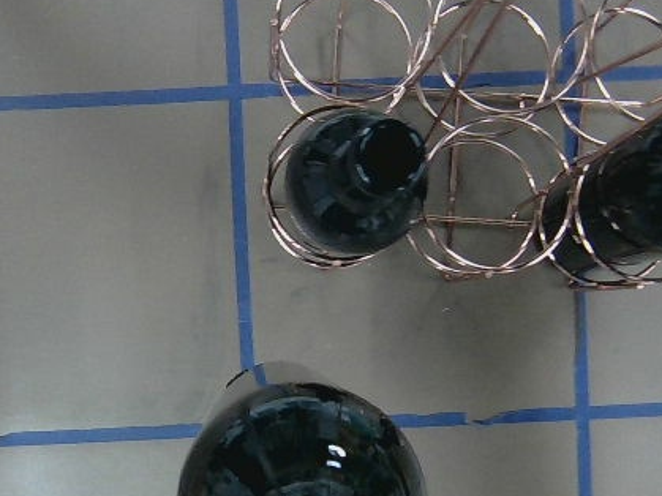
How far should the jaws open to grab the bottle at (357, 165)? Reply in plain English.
2.6 inches

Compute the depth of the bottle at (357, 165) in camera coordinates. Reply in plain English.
It's roughly 10.5 inches from the lens.

